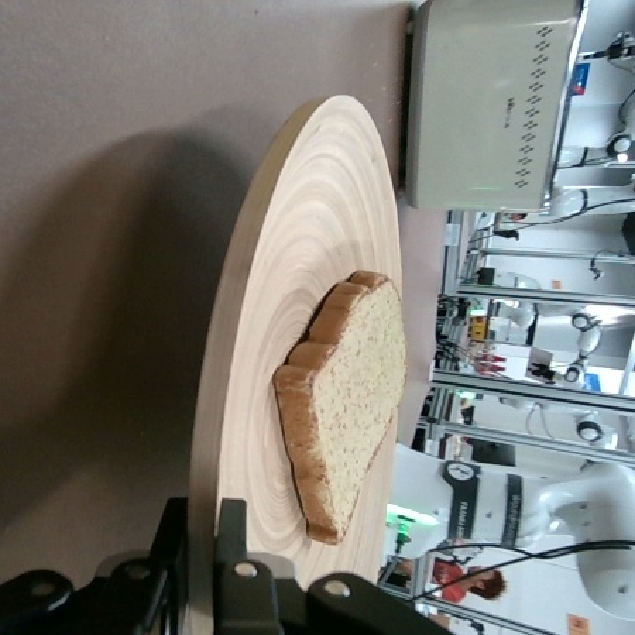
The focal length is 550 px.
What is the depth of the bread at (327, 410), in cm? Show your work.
Real size ≈ 12.8 cm
Endpoints: (295, 489), (383, 275)
Size in the image = √((383 - 295)² + (489 - 275)²) = 231 px
Depth = focal length · real size / size in the image = 550 · 12.8 / 231 = 30.5 cm
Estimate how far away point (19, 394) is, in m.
0.17
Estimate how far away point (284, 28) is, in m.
0.32
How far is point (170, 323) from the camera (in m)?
0.24
